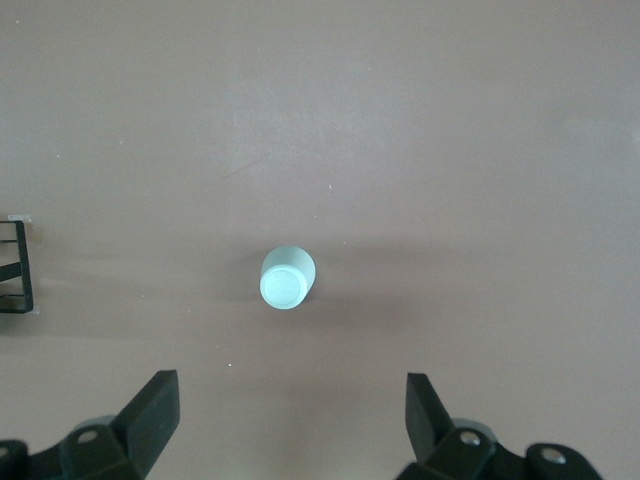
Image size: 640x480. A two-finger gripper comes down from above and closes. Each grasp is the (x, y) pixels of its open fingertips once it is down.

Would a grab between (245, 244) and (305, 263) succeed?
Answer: No

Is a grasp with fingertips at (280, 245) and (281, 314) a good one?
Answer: Yes

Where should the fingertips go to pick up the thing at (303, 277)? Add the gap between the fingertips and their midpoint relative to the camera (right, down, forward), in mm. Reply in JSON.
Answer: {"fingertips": [[257, 268], [316, 287]], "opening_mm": 78, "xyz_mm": [-45, 46, 490]}

